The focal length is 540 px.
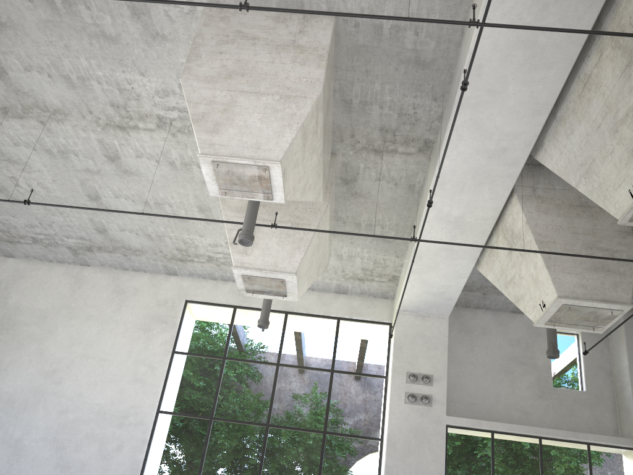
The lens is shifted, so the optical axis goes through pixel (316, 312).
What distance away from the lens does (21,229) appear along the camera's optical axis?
48.2ft

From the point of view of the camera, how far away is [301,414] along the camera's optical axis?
98.9ft

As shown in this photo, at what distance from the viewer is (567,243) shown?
9.31m

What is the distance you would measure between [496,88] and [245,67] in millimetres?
3569

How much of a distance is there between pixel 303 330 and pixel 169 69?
21.6m

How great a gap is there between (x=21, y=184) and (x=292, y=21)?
836cm

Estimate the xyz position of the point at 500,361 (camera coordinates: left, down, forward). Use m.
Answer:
(-5.00, 1.32, 14.75)

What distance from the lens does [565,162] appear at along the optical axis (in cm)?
820

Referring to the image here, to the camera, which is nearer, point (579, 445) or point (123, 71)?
point (123, 71)

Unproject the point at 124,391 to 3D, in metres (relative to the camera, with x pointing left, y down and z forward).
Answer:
(5.12, 2.10, 14.49)

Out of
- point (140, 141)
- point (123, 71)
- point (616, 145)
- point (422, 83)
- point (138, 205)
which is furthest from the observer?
point (138, 205)

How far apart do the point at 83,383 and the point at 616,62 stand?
13.7 metres

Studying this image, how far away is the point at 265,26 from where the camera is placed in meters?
7.75

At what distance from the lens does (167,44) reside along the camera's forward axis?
28.6ft

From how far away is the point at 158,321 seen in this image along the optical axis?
15.4 metres

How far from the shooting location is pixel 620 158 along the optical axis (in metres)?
6.94

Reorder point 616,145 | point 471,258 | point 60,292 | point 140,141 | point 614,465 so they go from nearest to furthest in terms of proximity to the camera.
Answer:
point 616,145 < point 140,141 < point 471,258 < point 60,292 < point 614,465

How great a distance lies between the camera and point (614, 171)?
7120 millimetres

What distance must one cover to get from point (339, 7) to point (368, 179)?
373 cm

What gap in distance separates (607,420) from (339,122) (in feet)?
34.0

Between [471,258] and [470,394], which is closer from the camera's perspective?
[471,258]

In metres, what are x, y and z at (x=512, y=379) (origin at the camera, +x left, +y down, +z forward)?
(-5.25, 1.78, 14.53)

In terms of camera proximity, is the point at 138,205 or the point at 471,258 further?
the point at 138,205
